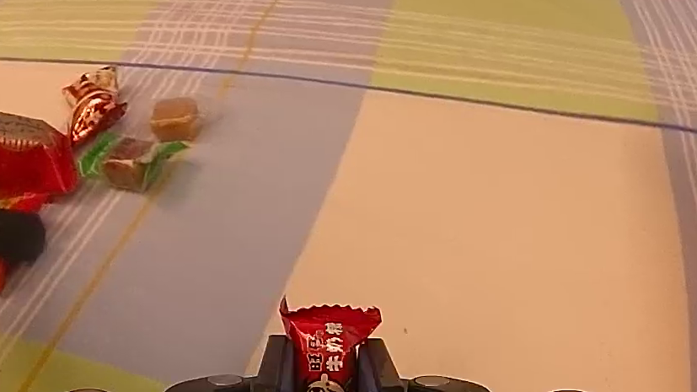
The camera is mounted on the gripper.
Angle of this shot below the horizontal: 44°
